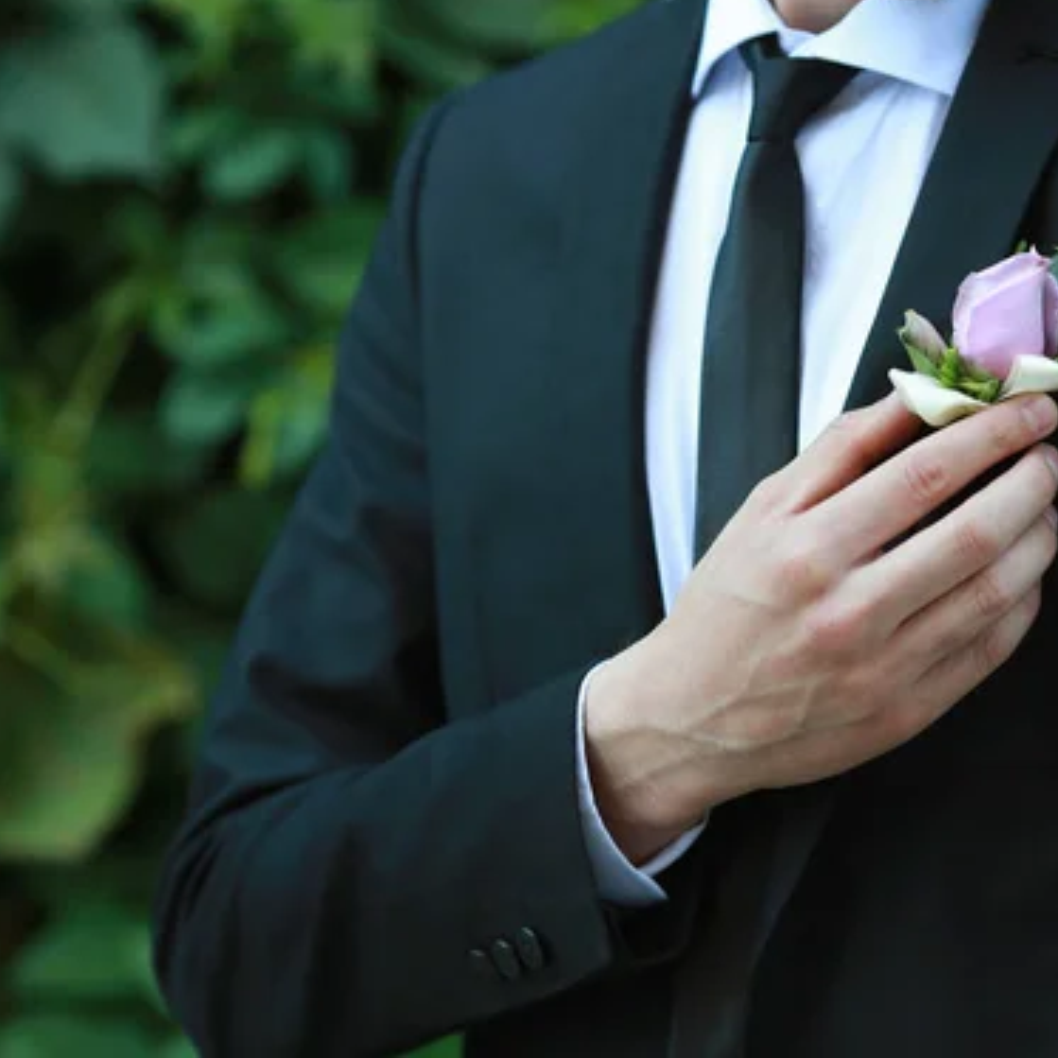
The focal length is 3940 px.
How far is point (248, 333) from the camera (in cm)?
203.2
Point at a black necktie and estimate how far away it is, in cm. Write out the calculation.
Location: (758, 293)
Opposite edges: (702, 554), (775, 43)
Size in pixels = sqrt((775 - 702)**2 + (554 - 43)**2) = 516 px
True size ~ 17.7 cm
Distance = focal length * true size / size in pixels = 3940 * 17.7 / 516 = 135.2 cm
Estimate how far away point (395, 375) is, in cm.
148.7
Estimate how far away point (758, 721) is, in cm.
129.3
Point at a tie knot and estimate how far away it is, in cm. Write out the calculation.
Location: (789, 89)
Opposite edges: (755, 100), (852, 69)
Size in pixels = sqrt((852 - 755)**2 + (100 - 69)**2) = 102 px
True size ~ 3.5 cm
Distance = focal length * true size / size in pixels = 3940 * 3.5 / 102 = 135.2 cm
